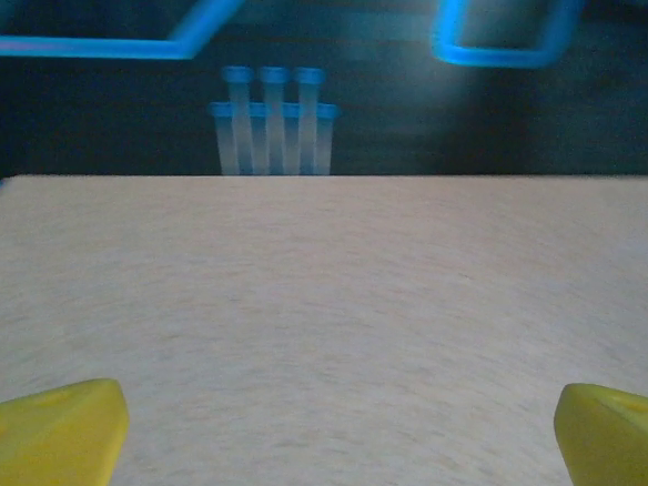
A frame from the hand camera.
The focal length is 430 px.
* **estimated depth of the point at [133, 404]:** 0.325 metres
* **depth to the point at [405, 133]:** 0.510 metres
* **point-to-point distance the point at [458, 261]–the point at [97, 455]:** 0.410 metres
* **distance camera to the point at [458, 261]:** 0.445 metres
